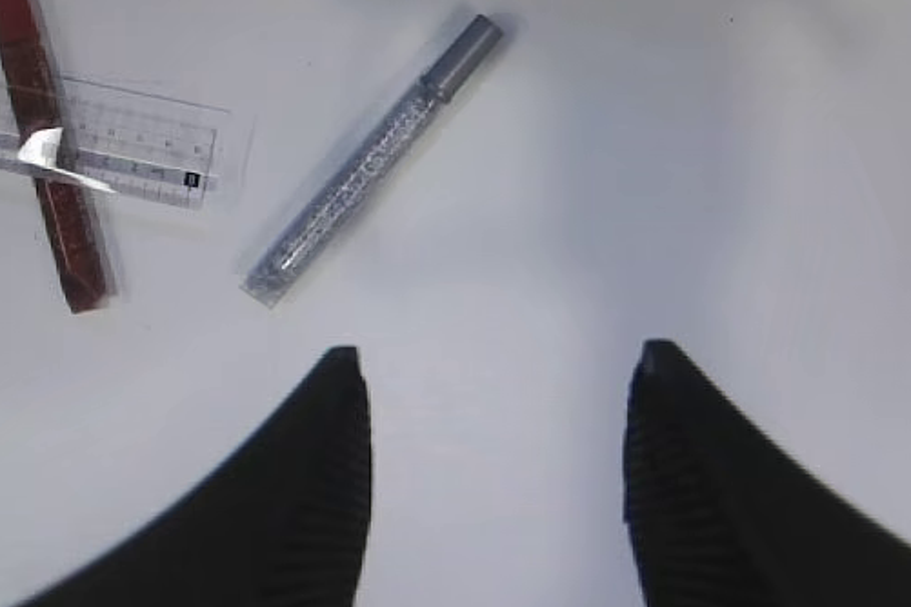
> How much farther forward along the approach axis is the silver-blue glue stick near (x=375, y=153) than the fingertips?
Approximately 8 inches
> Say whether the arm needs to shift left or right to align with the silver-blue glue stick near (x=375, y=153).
Left
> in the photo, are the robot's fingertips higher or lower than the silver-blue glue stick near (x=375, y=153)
Lower
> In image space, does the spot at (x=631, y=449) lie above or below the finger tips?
Below
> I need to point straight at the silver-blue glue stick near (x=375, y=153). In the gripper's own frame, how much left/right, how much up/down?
2 inches to the left, then 2 inches down
